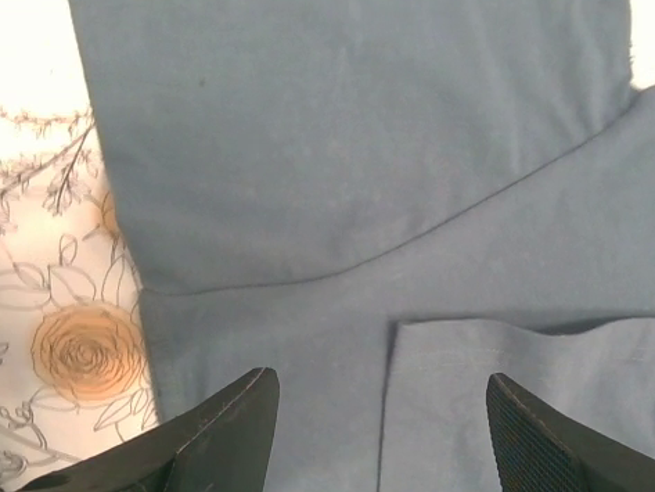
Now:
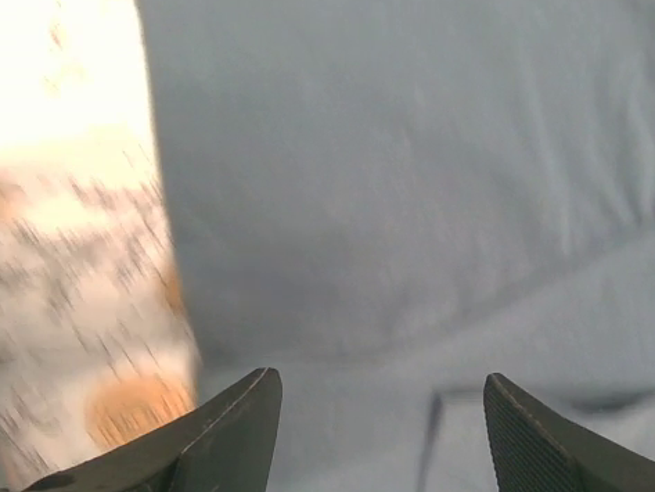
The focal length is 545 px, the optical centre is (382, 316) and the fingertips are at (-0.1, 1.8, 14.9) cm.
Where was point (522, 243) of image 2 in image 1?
[471, 160]
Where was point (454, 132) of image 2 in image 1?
[394, 45]
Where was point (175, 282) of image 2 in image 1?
[112, 211]
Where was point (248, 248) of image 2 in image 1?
[187, 172]
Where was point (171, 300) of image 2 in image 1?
[109, 227]
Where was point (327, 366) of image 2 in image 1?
[277, 291]
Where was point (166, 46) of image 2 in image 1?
out of view
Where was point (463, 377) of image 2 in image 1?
[419, 302]
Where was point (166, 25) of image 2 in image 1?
out of view
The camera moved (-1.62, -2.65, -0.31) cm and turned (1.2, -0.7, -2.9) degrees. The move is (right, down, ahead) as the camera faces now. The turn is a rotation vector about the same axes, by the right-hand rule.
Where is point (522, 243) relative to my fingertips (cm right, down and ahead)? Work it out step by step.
Same point in image 1: (471, 160)
Lens distortion: small
Without the rotation = (471, 160) rotated by (-1.2, 0.7, 2.9) degrees = (485, 177)
Shift in y = 177 - 243 = -66 px
Pixels from centre = 177 - 316 = -139 px
Depth = (focal length × move down - pixels from centre × move ahead) / shift = (545 × (-2.65) - (-139) × (-0.31)) / (-66) = (-1444.25 - 43.09) / (-66) = -1487.34 / (-66) = 22.5 cm
Right of the camera = (x - centre x) × depth / focal length = (522 - 382) × 22.5 / 545 = 5.8 cm
Down from the camera = (y - centre y) × depth / focal length = (243 - 316) × 22.5 / 545 = -3.0 cm
Offset = (right, down, depth) - fingertips = (5.8, -3.0, 22.5) - (-0.1, 1.8, 14.9) = (5.9, -4.8, 7.6) cm
Would the fingertips close on that exact spot? no
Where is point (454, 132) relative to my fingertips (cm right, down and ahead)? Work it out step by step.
Same point in image 1: (394, 45)
Lens distortion: small
Without the rotation = (394, 45) rotated by (-1.2, 0.7, 2.9) degrees = (414, 60)
Shift in y = 60 - 132 = -72 px
Pixels from centre = 60 - 316 = -256 px
Depth = (focal length × move down - pixels from centre × move ahead) / shift = (545 × (-2.65) - (-256) × (-0.31)) / (-72) = (-1444.25 - 79.36) / (-72) = -1523.61 / (-72) = 21.2 cm
Right of the camera = (x - centre x) × depth / focal length = (454 - 382) × 21.2 / 545 = 2.8 cm
Down from the camera = (y - centre y) × depth / focal length = (132 - 316) × 21.2 / 545 = -7.2 cm
Offset = (right, down, depth) - fingertips = (2.8, -7.2, 21.2) - (-0.1, 1.8, 14.9) = (2.9, -9.0, 6.3) cm
Would the fingertips close on that exact spot? no
